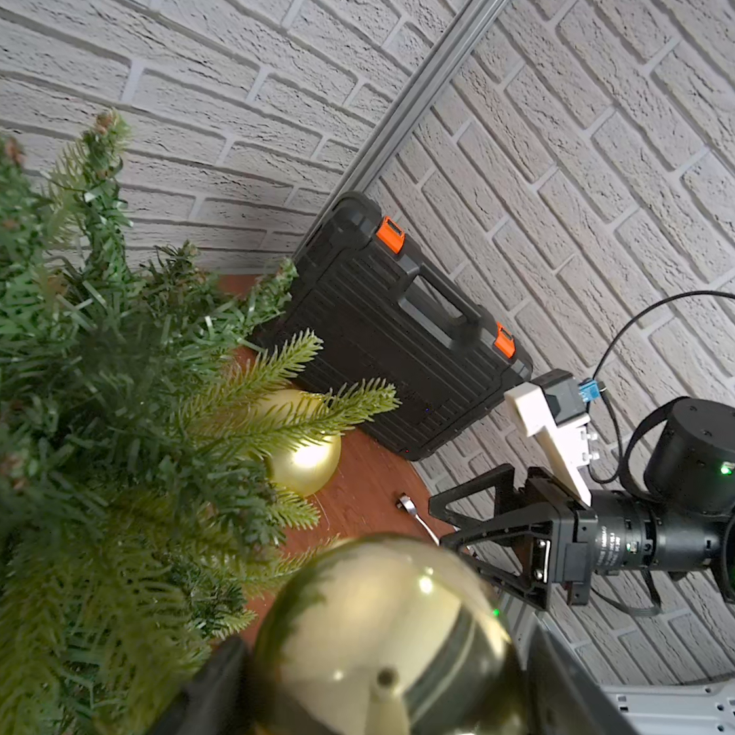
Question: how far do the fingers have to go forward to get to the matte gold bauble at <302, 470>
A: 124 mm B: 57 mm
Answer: A

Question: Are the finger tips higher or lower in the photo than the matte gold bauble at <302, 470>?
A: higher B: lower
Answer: B

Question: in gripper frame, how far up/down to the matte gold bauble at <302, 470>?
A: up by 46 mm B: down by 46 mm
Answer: B

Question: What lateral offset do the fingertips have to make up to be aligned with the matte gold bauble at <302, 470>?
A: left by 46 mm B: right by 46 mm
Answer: A

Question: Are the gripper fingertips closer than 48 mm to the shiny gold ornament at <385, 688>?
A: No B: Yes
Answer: B

